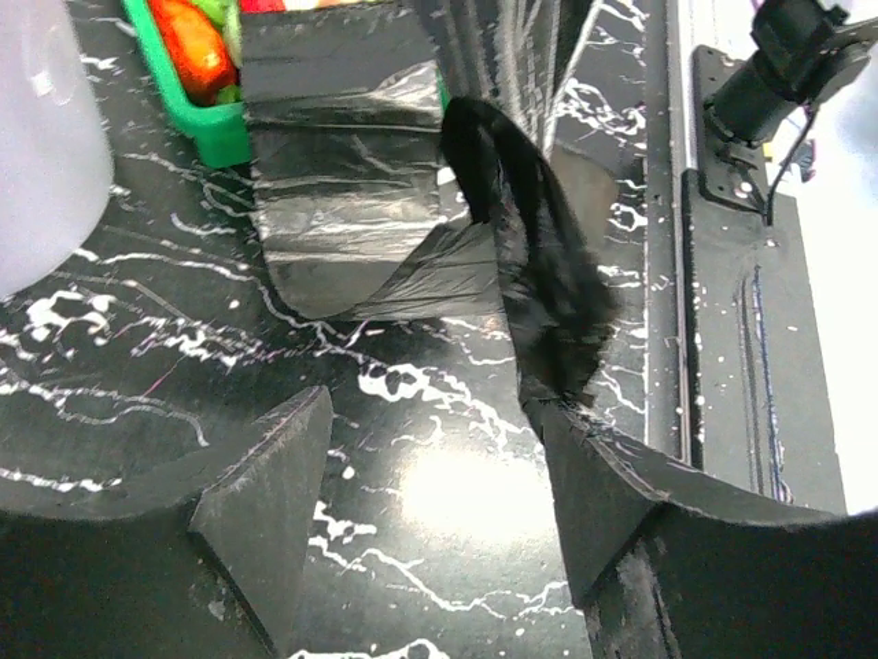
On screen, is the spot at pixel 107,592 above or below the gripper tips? Below
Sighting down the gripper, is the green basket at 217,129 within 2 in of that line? No
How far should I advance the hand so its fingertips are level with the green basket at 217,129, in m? 0.211
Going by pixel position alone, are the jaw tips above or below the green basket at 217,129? Below
